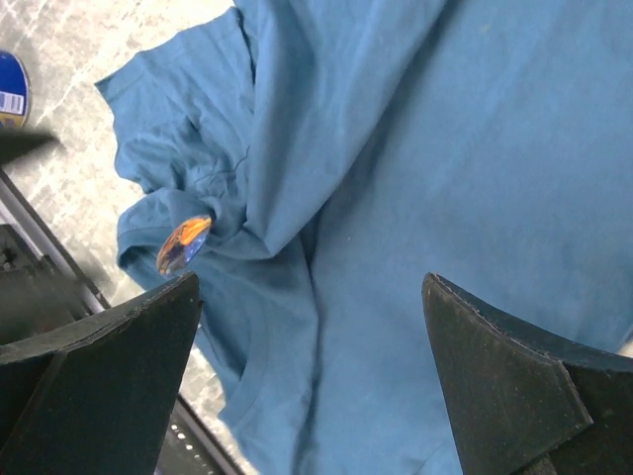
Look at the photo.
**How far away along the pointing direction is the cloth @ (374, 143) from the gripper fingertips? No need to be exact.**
~138 millimetres

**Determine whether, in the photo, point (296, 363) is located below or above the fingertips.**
below

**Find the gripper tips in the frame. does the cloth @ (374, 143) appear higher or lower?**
higher

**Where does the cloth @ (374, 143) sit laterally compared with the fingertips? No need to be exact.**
39 millimetres right

